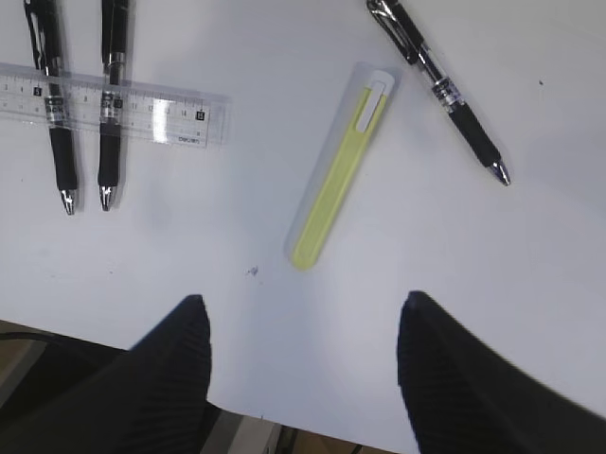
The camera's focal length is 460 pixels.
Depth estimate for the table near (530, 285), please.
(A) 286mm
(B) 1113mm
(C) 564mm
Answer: (A)
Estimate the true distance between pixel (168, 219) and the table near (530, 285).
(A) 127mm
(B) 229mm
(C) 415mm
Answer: (B)
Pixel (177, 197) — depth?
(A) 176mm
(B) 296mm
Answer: (B)
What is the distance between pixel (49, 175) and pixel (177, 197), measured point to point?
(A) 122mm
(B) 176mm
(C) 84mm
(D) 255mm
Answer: (C)
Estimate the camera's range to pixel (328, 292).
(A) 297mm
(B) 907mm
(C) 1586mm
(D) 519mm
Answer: (A)
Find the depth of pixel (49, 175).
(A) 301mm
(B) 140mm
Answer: (A)
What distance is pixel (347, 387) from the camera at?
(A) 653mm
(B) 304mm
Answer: (B)
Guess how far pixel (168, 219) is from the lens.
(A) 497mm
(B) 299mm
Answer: (B)
